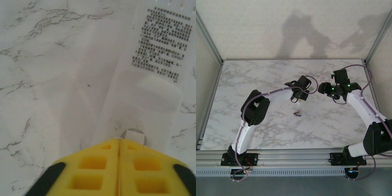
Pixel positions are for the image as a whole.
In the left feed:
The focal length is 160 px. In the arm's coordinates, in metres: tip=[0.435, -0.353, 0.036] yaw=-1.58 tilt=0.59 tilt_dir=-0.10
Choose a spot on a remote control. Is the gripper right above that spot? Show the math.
Remote control: pixel (157, 73)
Spot straight below the gripper: (118, 139)
Offset right in the image: about 0.024 m
Offset up in the image: about 0.045 m
Image right, in the arm's axes = (cos(yaw), sin(yaw)) = (cos(-1.58), sin(-1.58)) = (-0.009, -1.000)
Image up, in the arm's axes = (-sin(yaw), cos(yaw)) = (1.000, -0.009)
Move = offset right * image right + offset up * image up = 0.024 * (-0.009, -1.000) + 0.045 * (1.000, -0.009) = (0.045, -0.024) m
Target = tip + move = (0.435, -0.353) + (0.045, -0.024) = (0.480, -0.377) m
Length of the move = sqrt(0.045^2 + (-0.024)^2) = 0.051 m
Lined up (within 0.02 m)? 0.051 >= 0.02, so no
